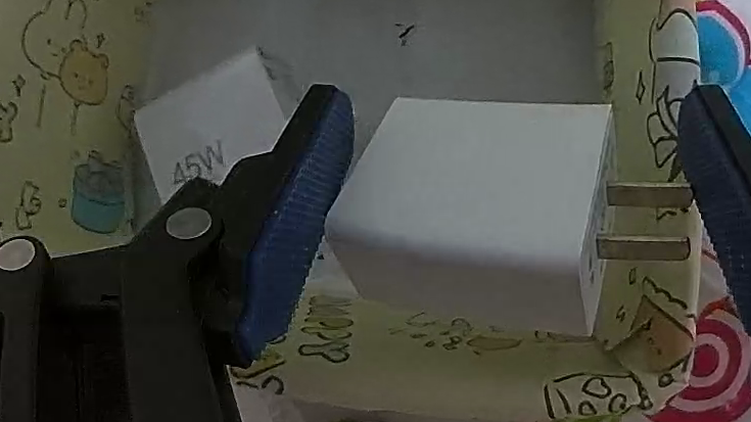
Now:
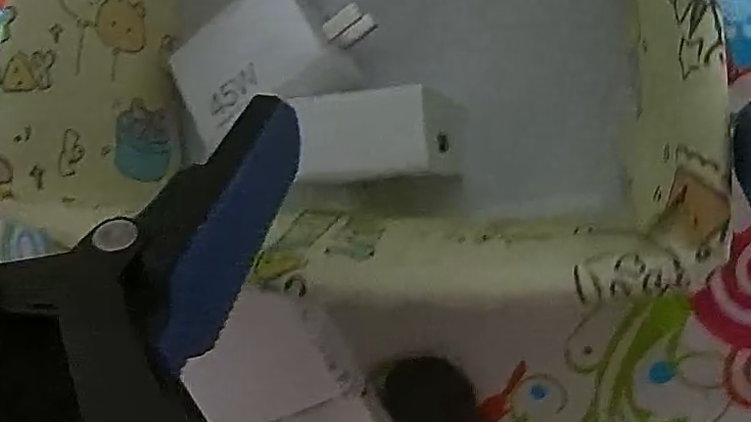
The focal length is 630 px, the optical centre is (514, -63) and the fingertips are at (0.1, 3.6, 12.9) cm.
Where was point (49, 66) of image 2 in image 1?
[10, 119]
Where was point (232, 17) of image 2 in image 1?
[202, 87]
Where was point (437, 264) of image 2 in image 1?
[411, 373]
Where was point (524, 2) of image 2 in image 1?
[493, 95]
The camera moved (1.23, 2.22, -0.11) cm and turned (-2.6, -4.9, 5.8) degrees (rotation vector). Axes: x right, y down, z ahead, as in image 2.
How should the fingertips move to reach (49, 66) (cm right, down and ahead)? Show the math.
In image 1: (10, 119)
Lens distortion: too large to triangulate
Depth ≈ 15.5 cm
Right of the camera ≈ -14.6 cm
Down from the camera ≈ 4.1 cm
Offset = (right, down, depth) − fingertips = (-14.6, 4.1, 15.5) − (0.1, 3.6, 12.9) = (-14.7, 0.5, 2.6) cm
Would the fingertips close on that exact spot? no
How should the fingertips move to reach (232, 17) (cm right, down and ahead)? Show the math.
In image 1: (202, 87)
Lens distortion: too large to triangulate
Depth ≈ 20.0 cm
Right of the camera ≈ -9.7 cm
Down from the camera ≈ 2.8 cm
Offset = (right, down, depth) − fingertips = (-9.7, 2.8, 20.0) − (0.1, 3.6, 12.9) = (-9.8, -0.8, 7.1) cm
Would the fingertips close on that exact spot? no
